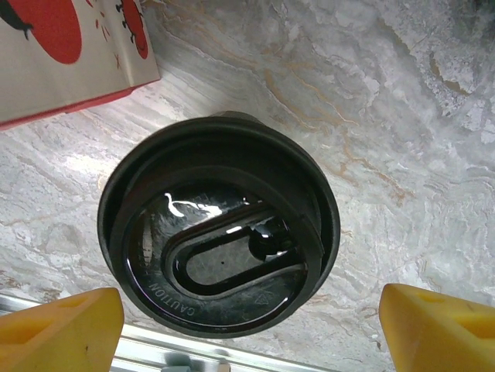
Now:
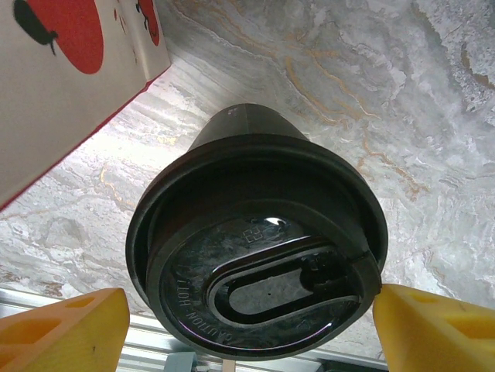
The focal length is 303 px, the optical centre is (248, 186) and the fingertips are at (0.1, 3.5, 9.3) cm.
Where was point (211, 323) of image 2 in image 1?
[173, 295]
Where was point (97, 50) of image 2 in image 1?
[74, 47]
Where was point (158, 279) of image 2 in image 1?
[119, 246]
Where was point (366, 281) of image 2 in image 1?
[305, 245]
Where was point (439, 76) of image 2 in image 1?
[411, 83]
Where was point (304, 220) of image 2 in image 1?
[245, 185]
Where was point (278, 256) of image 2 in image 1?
[227, 222]
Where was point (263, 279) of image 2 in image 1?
[215, 247]
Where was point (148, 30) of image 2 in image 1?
[134, 44]
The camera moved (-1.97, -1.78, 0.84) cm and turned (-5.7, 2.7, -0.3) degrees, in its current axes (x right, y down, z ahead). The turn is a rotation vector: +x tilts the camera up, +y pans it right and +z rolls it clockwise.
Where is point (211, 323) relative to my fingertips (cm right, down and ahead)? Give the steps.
In image 1: (173, 295)
Lens distortion: small
Corrected for the turn = (173, 295) rotated by (5.7, -2.7, 0.3) degrees = (160, 263)
Disparity in y = 263 - 323 = -60 px
Pixels from centre = 263 - 186 = 77 px
Depth = (focal length * move down - pixels from centre * move ahead) / disparity = (303 * (-1.78) - 77 * 0.84) / (-60) = (-539.34 - 64.68) / (-60) = -604.02 / (-60) = 10.1 cm
Right of the camera = (x - centre x) * depth / focal length = (211 - 248) * 10.1 / 303 = -1.2 cm
Down from the camera = (y - centre y) * depth / focal length = (323 - 186) * 10.1 / 303 = 4.6 cm
From the fingertips = (right, down, depth) - fingertips = (-1.2, 4.6, 10.1) - (0.1, 3.5, 9.3) = (-1.3, 1.1, 0.8) cm
If I closed now, would that point be between the fingertips? maybe
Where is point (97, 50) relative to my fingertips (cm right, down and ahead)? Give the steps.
In image 1: (74, 47)
Lens distortion: small
Corrected for the turn = (74, 47) rotated by (5.7, -2.7, 0.3) degrees = (45, 3)
Disparity in x = 45 - 97 = -52 px
Pixels from centre = 45 - 248 = -203 px
Depth = (focal length * move right - pixels from centre * move ahead) / disparity = (303 * (-1.97) - (-203) * 0.84) / (-52) = (-596.91 - (-170.52)) / (-52) = -426.39 / (-52) = 8.2 cm
Right of the camera = (x - centre x) * depth / focal length = (97 - 248) * 8.2 / 303 = -4.1 cm
Down from the camera = (y - centre y) * depth / focal length = (50 - 186) * 8.2 / 303 = -3.7 cm
From the fingertips = (right, down, depth) - fingertips = (-4.1, -3.7, 8.2) - (0.1, 3.5, 9.3) = (-4.2, -7.2, -1.1) cm
If I closed now, would that point be between the fingertips? no
